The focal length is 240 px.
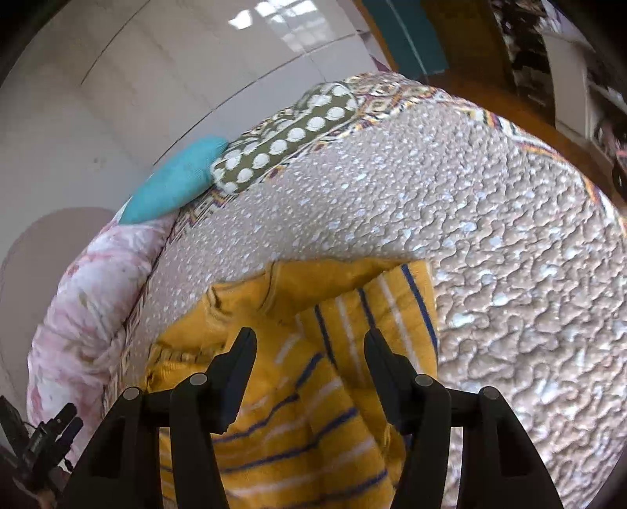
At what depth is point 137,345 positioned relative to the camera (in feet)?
1.43

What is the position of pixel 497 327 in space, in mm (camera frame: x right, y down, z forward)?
(147, 45, 142)

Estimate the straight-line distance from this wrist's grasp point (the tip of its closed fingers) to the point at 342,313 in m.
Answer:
0.08

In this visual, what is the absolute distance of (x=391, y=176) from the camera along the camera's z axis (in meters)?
0.31

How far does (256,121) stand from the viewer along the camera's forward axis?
1.68m

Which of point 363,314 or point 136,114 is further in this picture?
point 136,114

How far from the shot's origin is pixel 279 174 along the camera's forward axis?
1.660ft

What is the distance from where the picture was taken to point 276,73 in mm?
1386

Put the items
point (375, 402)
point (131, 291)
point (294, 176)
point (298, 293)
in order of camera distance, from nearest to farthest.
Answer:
point (375, 402), point (298, 293), point (294, 176), point (131, 291)

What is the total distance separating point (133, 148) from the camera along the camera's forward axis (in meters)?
1.59

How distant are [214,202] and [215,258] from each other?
0.33 metres

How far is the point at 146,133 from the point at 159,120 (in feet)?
0.59

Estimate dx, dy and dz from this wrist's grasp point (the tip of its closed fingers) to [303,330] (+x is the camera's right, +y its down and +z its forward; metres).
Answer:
(-0.006, 0.019, 0.086)

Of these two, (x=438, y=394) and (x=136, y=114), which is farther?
(x=136, y=114)

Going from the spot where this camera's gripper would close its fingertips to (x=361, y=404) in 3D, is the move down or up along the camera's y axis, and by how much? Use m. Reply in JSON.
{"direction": "down", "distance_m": 0.060}

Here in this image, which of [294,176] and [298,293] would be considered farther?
[294,176]

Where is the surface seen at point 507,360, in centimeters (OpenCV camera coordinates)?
(14.6, 6.7, 12.3)

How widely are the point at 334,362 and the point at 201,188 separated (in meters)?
0.68

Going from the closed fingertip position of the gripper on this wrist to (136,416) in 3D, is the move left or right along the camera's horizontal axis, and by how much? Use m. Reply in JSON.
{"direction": "left", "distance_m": 0.056}

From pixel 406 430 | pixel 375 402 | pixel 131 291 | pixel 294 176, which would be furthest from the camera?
pixel 131 291

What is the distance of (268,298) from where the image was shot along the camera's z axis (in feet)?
0.93

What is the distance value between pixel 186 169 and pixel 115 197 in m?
1.48

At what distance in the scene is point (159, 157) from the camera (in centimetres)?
173.1

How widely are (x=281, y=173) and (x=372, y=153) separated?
21.5cm

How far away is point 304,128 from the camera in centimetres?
50.5

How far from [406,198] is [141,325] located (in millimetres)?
621

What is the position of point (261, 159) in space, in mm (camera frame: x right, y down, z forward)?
(-117, -269, 535)
